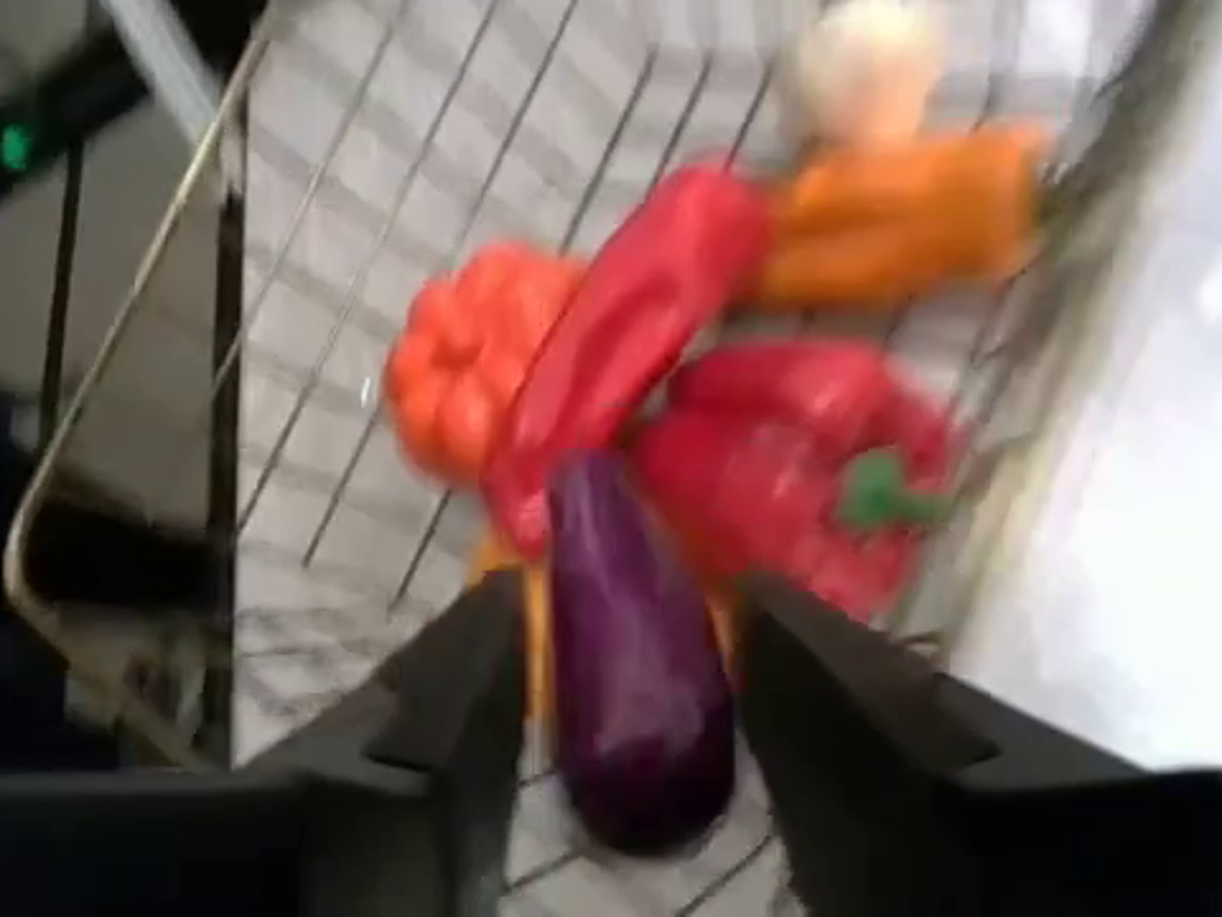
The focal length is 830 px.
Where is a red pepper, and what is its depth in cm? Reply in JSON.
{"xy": [798, 459], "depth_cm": 19.0}
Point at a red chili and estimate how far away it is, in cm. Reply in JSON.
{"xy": [619, 306], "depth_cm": 21.8}
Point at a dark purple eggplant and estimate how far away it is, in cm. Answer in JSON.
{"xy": [632, 648], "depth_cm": 9.8}
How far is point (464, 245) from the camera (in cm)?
35.8
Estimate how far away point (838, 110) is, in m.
0.260
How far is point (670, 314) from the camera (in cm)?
21.8
